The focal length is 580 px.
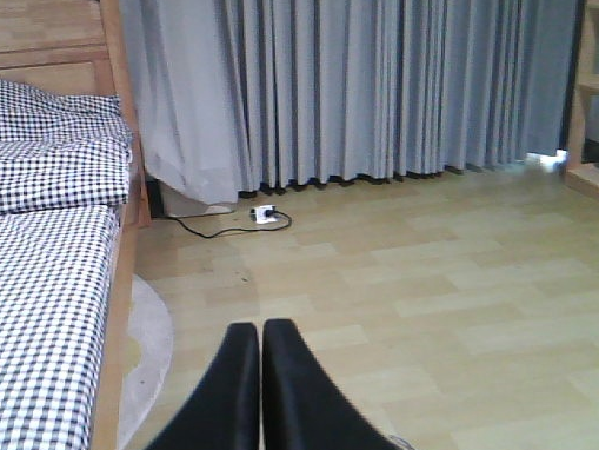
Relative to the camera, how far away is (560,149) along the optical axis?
3.116 metres

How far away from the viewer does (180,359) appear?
1.665m

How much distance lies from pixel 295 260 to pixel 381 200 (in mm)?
707

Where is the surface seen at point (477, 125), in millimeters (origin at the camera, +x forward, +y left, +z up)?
(2963, -876, 494)

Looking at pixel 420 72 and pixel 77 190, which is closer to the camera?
pixel 77 190

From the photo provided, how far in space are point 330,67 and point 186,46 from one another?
0.677 meters

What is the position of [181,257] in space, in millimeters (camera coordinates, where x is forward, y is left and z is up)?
(2268, 462, -128)

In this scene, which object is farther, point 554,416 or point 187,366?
point 187,366

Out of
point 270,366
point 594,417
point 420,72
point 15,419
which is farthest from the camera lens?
point 420,72

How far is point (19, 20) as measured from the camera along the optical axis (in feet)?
7.006

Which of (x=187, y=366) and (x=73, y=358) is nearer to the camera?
(x=73, y=358)

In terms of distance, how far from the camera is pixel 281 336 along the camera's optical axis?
109 millimetres

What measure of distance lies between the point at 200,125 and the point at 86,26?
0.601 meters

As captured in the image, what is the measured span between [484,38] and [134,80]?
1.627 m

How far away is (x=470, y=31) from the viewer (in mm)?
2767

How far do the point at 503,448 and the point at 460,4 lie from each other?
2082 millimetres

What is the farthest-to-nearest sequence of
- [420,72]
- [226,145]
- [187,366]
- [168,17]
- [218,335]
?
[420,72] → [226,145] → [168,17] → [218,335] → [187,366]

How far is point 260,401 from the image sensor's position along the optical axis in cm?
10.1

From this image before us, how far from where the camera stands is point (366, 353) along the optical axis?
5.533ft

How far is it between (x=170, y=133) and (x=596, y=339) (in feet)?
5.673

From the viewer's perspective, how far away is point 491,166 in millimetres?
3100

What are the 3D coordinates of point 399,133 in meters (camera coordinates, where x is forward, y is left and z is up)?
(2.883, -0.487, 0.446)

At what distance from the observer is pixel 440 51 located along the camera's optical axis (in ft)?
9.071
